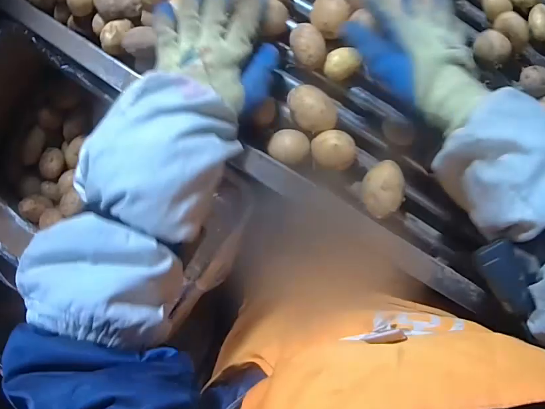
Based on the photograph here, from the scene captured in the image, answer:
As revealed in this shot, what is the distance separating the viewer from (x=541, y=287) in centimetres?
27.3

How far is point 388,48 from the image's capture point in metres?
0.340

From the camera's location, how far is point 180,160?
29.5 centimetres

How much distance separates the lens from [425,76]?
33.0 cm

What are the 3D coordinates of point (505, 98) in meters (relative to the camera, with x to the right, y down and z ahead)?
(0.188, -0.081, 0.282)

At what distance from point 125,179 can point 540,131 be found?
319 millimetres

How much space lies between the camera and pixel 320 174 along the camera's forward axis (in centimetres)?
45.5

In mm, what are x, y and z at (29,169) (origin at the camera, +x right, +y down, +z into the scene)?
(-400, -47, 585)

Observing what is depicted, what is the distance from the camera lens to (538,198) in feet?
0.876

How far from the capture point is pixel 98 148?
287mm

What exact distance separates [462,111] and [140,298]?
30.4 centimetres

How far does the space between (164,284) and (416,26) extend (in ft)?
1.058

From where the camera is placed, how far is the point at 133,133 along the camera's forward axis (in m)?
0.287

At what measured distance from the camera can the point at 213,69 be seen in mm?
352

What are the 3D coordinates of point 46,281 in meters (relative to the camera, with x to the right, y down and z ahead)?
(-0.161, 0.059, 0.258)
